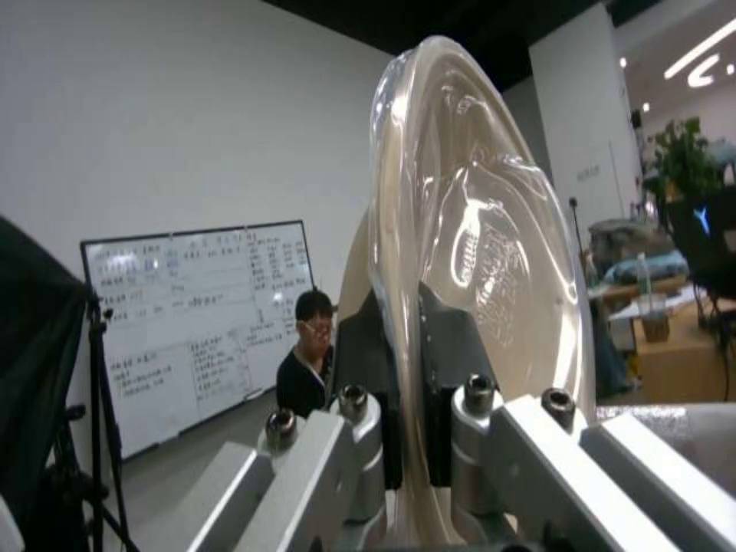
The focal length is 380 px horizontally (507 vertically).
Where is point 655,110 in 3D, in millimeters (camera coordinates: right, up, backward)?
(3780, 1673, -4829)

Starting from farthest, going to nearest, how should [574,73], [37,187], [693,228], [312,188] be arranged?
[574,73]
[312,188]
[37,187]
[693,228]

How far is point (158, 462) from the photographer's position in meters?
1.998

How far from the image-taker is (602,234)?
230.1cm

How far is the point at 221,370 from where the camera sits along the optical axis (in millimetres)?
2180

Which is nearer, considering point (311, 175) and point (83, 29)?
point (83, 29)

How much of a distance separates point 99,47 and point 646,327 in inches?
113.65

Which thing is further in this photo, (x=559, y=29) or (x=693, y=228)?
(x=559, y=29)

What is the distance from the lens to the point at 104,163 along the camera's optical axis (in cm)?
199.7

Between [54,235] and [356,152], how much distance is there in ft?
7.630

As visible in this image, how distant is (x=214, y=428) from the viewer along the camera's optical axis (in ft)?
7.325

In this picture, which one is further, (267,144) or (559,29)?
(559,29)

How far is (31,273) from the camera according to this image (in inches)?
31.74

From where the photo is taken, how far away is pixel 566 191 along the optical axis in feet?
16.015

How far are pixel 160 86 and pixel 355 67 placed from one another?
192.3 centimetres

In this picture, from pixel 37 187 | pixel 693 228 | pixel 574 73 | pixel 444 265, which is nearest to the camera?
pixel 444 265

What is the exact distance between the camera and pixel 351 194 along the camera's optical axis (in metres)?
3.329

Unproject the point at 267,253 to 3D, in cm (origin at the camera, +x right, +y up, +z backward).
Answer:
(-68.8, 13.3, -253.7)

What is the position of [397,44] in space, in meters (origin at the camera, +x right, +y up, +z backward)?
(0.318, 1.945, -4.073)

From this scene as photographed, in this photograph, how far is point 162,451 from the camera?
6.610 ft

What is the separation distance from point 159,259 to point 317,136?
156.3 centimetres

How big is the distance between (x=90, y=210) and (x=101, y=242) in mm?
178

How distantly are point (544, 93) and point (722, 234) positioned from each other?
4.529 m
